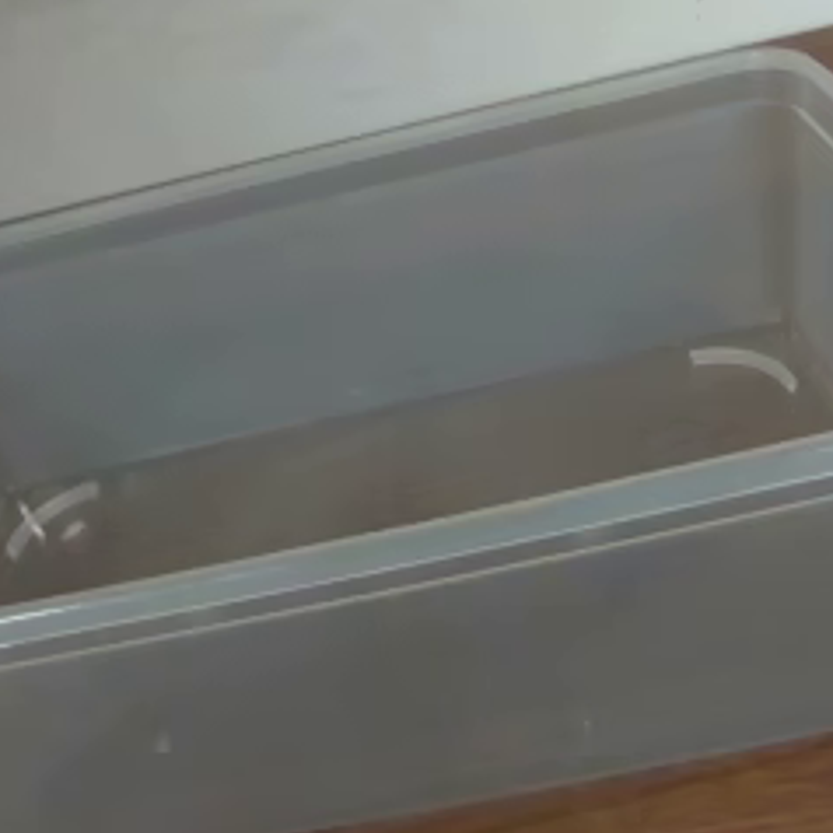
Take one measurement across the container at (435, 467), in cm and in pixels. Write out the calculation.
Real span ~ 19.4 cm
Edge pixels: (257, 165), (391, 813)
Apparent span = sqrt((391 - 257)**2 + (813 - 165)**2) = 662 px
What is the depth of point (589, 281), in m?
0.39
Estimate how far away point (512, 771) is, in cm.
26.5
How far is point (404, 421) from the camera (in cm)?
40.2
